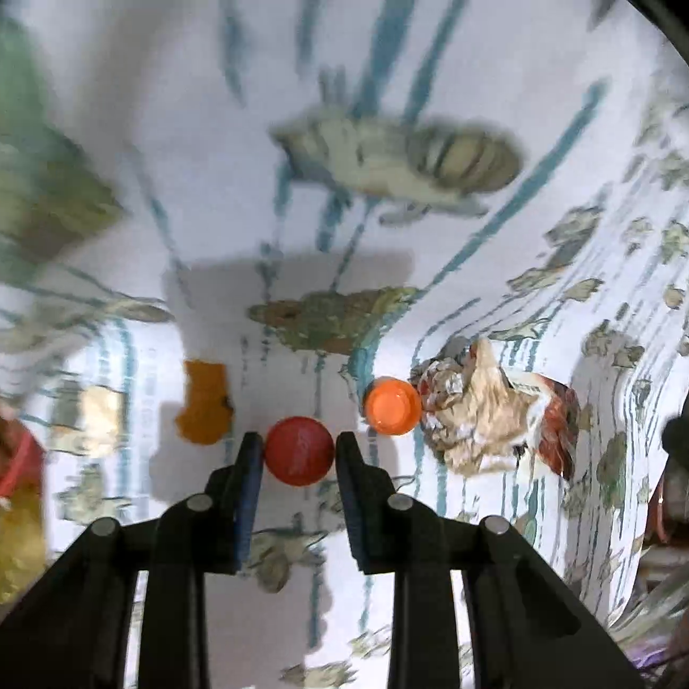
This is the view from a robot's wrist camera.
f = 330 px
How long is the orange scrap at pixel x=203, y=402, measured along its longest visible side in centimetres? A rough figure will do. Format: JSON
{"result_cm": 4}
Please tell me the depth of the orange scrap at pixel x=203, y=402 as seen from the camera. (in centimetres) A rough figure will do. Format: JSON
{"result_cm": 17}
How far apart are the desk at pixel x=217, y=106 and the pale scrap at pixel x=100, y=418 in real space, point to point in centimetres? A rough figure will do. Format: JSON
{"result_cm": 17}
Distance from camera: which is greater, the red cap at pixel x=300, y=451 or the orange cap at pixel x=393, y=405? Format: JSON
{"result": "orange cap"}
